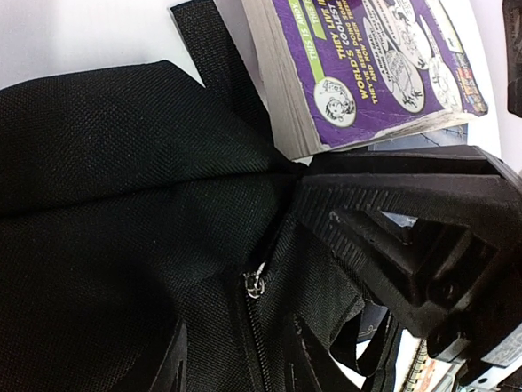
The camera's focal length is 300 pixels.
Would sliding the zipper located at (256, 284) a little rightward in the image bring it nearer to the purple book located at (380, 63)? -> yes
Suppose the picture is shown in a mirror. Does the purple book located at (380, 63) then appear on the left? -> yes
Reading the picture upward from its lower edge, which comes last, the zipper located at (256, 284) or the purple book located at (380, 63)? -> the purple book
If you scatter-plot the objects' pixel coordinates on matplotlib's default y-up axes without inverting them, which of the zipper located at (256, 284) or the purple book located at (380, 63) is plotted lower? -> the purple book
